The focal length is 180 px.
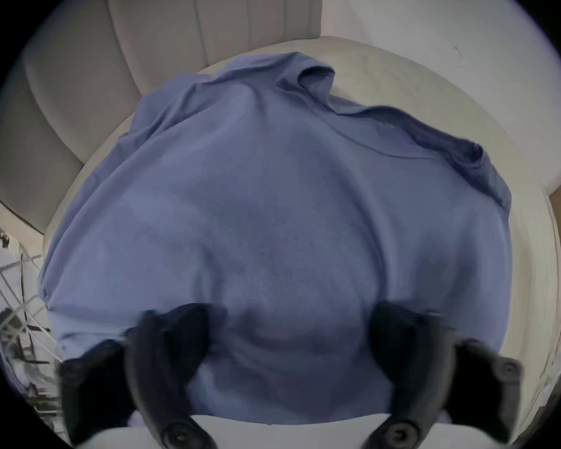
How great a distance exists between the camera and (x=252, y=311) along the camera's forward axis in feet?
0.319

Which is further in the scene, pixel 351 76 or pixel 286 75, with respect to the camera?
pixel 351 76

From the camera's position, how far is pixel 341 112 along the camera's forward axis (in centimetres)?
14.1

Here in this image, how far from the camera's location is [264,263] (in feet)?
0.351

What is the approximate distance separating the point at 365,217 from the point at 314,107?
0.118 meters

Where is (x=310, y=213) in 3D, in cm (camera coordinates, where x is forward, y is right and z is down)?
(11.8, 2.0, -0.7)

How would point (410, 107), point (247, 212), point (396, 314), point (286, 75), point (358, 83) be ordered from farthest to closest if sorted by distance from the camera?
point (358, 83), point (410, 107), point (286, 75), point (247, 212), point (396, 314)

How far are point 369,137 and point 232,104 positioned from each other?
136mm

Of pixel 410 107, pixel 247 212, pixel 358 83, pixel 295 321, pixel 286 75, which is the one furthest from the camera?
pixel 358 83

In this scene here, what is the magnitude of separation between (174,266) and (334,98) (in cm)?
22.4

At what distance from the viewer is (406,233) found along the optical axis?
0.343 ft

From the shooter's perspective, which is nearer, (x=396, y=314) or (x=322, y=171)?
(x=396, y=314)

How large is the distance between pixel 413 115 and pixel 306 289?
0.250 meters

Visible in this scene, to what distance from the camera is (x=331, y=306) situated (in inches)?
3.73

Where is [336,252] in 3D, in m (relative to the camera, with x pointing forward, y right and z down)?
(0.109, 0.036, 0.018)

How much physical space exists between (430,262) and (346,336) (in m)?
0.080

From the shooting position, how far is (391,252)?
0.334 ft

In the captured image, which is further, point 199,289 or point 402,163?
point 402,163

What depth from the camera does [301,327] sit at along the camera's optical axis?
3.65 inches

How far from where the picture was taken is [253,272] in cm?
10.4

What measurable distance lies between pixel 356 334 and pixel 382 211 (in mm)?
82

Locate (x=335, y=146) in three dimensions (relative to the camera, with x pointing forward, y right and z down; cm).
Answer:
(12.9, 4.2, -6.1)

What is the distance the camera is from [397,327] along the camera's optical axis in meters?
0.065
